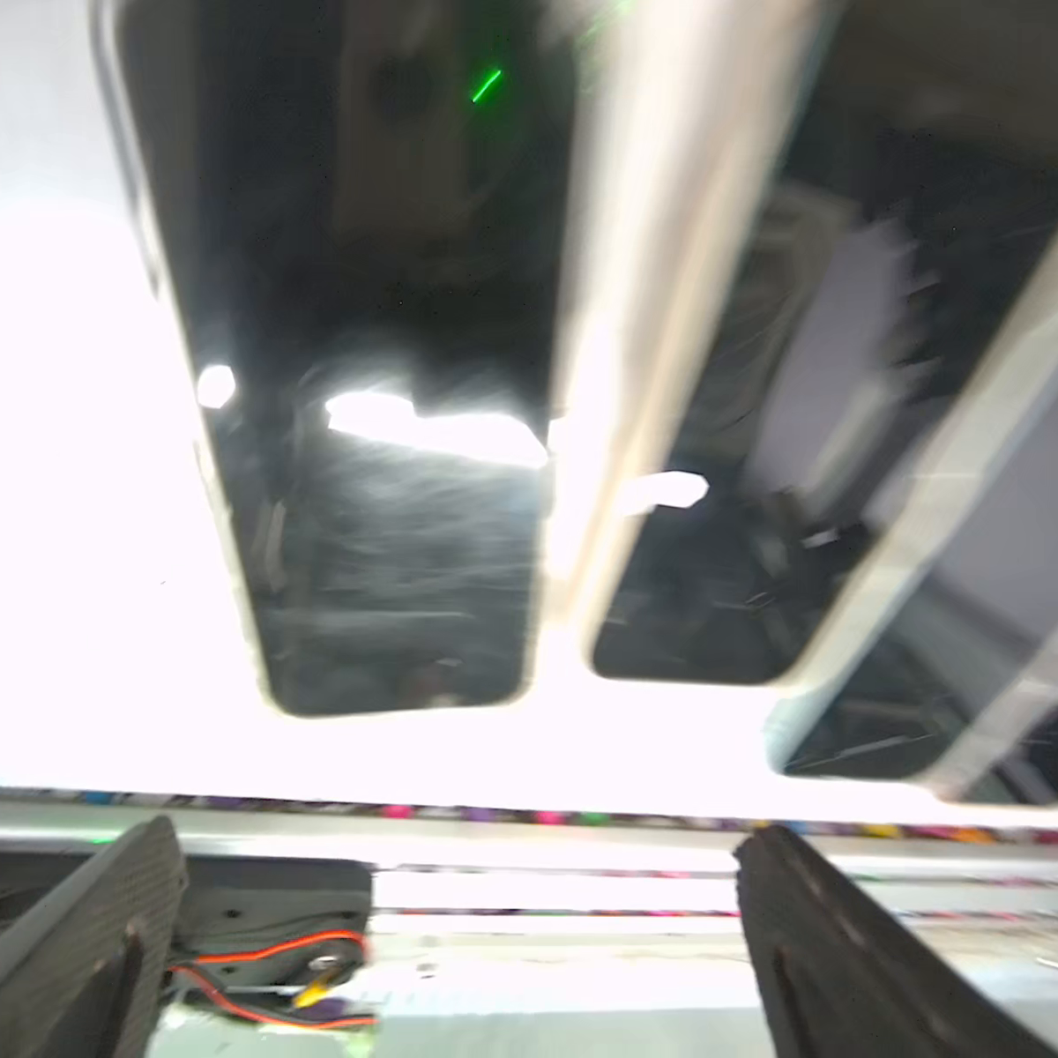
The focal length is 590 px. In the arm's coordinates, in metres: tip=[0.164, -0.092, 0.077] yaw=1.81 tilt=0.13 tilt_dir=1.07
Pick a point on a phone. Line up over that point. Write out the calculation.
Phone: pixel (368, 367)
Where the gripper would land: (443, 589)
Gap right in the picture ≈ -0.014 m
Gap up in the picture ≈ 0.055 m
Picture right, in the arm's axes = (cos(yaw), sin(yaw)) = (cos(1.81), sin(1.81)) = (-0.237, 0.972)
Picture up, in the arm's axes = (-sin(yaw), cos(yaw)) = (-0.972, -0.237)
Move = gap right × picture right + gap up × picture up = -0.014 × (-0.237, 0.972) + 0.055 × (-0.972, -0.237) = (-0.050, -0.027) m
Goal = tip + move = (0.164, -0.092) + (-0.050, -0.027) = (0.114, -0.119) m
Distance to move = √((-0.050)² + (-0.027)²) = 0.057 m
Lined up before the move (within 0.02 m)? 0.057 ≥ 0.02, so no
